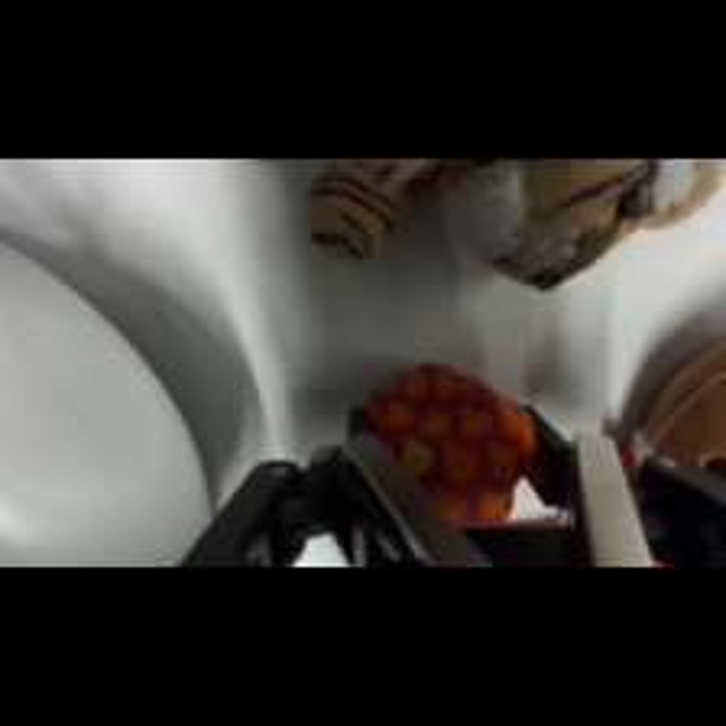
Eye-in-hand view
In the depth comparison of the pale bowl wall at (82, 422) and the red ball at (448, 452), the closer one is the red ball.
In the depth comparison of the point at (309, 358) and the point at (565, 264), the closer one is the point at (565, 264).
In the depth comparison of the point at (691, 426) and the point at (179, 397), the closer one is the point at (179, 397).
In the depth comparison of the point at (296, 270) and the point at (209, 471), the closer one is the point at (209, 471).
